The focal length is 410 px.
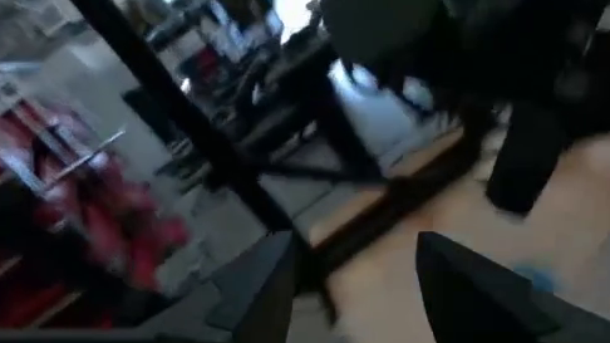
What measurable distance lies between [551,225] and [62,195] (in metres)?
2.69

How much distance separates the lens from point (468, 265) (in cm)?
8.2

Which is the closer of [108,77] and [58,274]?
[58,274]

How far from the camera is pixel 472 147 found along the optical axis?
2.328 feet

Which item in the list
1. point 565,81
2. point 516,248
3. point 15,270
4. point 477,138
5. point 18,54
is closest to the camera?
point 565,81

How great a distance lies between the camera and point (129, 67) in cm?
56.2

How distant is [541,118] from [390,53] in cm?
10.4

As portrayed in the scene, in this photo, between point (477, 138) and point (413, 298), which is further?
point (477, 138)

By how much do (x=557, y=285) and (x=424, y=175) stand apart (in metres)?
0.34

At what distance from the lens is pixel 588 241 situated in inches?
17.37

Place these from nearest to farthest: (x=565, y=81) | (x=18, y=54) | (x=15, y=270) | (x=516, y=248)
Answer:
(x=565, y=81) → (x=516, y=248) → (x=15, y=270) → (x=18, y=54)

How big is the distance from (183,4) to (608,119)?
11.125 ft

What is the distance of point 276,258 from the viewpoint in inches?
3.34

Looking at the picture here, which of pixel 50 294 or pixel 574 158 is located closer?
pixel 574 158

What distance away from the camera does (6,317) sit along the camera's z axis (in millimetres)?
2092

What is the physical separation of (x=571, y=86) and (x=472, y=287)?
21.9 centimetres

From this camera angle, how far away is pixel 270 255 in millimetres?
87

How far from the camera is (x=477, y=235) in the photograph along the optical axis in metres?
0.56

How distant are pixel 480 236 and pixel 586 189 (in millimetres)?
143

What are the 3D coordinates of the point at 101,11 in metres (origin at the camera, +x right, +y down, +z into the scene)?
(-0.268, -0.209, 0.540)

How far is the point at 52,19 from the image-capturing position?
3.40 metres

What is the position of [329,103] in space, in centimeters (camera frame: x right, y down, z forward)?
(6.5, -17.7, 106.9)

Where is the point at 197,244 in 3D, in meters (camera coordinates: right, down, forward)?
(-0.878, 0.599, 3.354)
